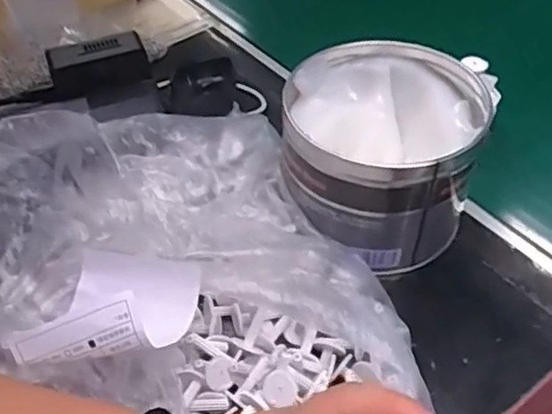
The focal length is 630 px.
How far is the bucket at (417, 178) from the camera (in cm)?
43.1
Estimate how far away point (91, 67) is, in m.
0.49
